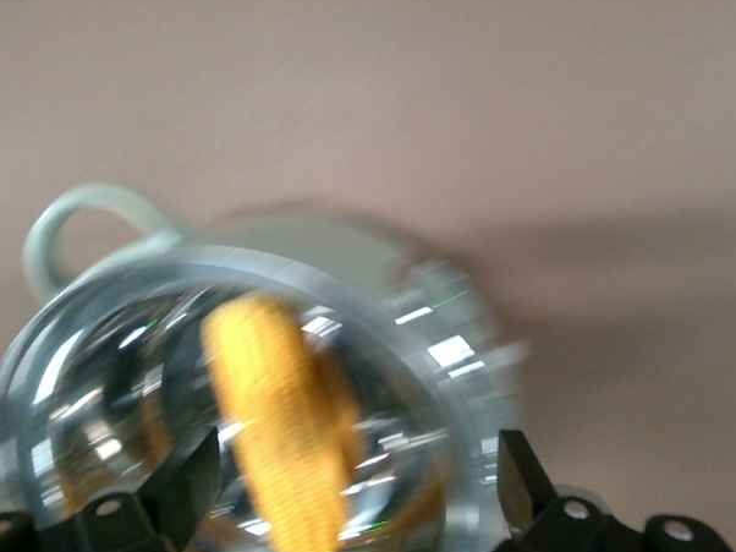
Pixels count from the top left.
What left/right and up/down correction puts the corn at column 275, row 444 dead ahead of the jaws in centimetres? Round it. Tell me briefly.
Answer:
I'd say 4 cm to the left and 2 cm down.
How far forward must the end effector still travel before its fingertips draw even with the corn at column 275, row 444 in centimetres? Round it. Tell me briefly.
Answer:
Something like 5 cm.
